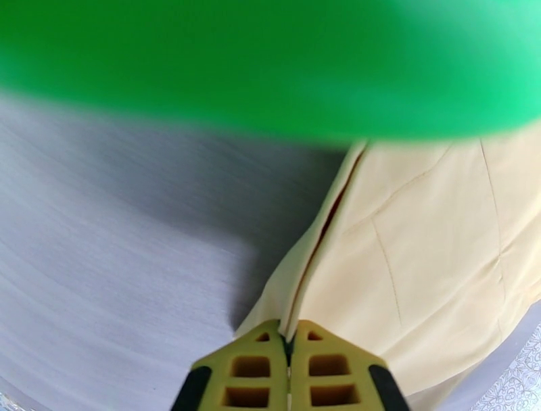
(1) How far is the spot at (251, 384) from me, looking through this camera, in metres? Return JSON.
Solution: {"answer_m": 0.06}
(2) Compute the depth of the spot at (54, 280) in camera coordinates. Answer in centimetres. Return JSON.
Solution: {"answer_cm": 10}
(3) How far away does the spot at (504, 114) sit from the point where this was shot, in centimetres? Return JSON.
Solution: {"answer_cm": 14}
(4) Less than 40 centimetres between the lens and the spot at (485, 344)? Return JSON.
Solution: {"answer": true}
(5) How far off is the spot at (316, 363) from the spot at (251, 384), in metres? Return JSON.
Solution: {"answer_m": 0.02}
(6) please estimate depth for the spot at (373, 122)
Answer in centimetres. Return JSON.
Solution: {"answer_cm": 12}
